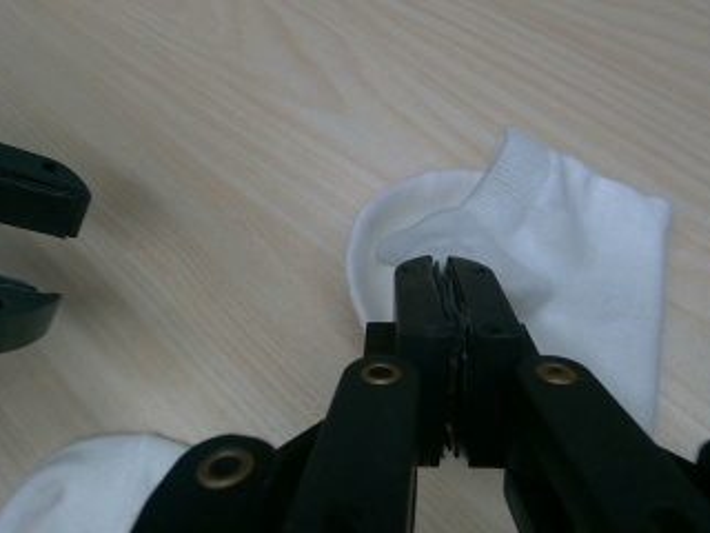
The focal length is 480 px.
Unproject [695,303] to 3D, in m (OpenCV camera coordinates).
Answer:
(0.108, 0.012, 0.144)

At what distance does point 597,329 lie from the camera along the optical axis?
133 mm

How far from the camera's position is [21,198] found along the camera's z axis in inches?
5.32

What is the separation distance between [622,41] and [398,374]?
191mm

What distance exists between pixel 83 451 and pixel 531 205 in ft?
0.51

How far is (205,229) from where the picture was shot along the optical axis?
173 mm

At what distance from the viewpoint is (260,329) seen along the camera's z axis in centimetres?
15.7

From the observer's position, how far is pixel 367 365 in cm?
7.2

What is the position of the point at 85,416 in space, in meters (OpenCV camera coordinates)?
(-0.081, 0.045, 0.152)

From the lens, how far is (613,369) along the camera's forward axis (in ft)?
0.42

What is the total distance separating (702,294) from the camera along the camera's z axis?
0.14 meters

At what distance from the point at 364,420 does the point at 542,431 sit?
0.02 m

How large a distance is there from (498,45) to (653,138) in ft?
0.23

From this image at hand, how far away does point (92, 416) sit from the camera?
152 mm

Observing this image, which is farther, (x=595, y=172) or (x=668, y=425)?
(x=595, y=172)

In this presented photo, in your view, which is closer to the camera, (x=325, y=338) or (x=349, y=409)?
(x=349, y=409)

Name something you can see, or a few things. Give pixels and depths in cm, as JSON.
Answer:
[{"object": "crumpled white cotton sock", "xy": [580, 267], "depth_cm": 14.4}]

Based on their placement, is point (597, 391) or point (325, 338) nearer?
point (597, 391)
